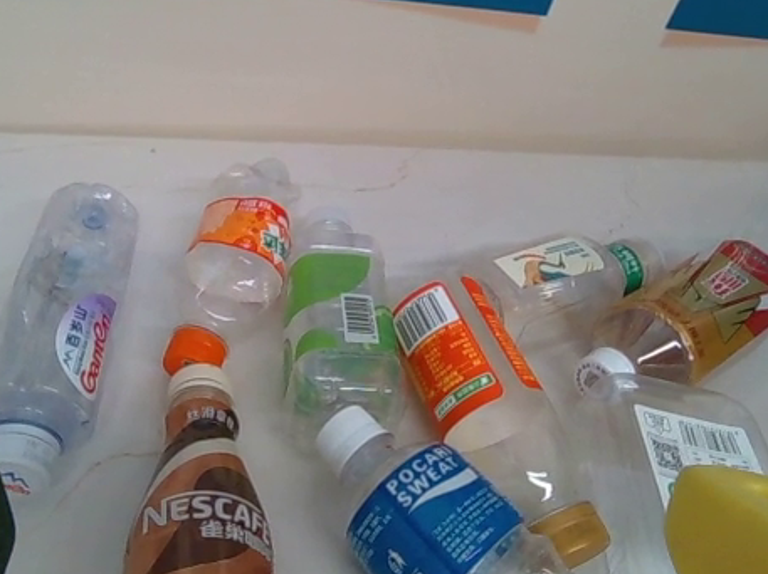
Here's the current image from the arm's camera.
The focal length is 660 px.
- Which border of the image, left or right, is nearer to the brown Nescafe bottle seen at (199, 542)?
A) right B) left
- B
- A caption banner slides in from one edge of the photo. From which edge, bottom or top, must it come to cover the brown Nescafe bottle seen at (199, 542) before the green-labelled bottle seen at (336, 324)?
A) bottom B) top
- A
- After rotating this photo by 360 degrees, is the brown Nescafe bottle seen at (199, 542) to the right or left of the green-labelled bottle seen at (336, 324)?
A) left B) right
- A
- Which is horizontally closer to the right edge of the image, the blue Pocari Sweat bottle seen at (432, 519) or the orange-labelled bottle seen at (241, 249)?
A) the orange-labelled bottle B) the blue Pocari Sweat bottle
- B
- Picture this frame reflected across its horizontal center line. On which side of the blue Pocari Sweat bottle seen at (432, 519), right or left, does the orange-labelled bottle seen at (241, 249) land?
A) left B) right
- A
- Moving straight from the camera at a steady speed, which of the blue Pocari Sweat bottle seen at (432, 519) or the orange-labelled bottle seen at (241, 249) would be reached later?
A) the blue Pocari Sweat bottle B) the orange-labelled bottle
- B
